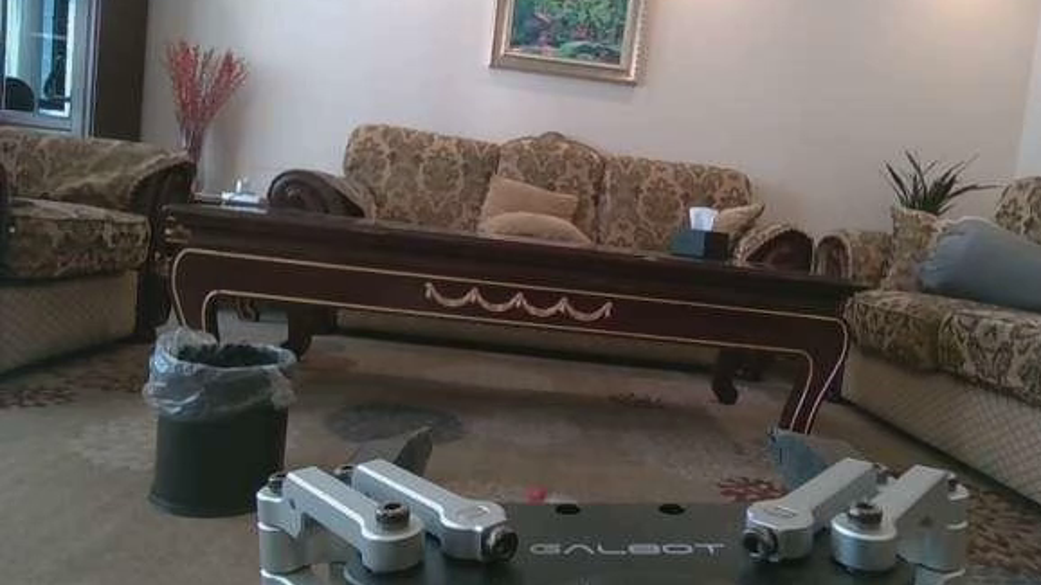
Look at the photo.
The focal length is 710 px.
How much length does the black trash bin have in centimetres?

33.3

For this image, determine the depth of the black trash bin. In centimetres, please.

118.3

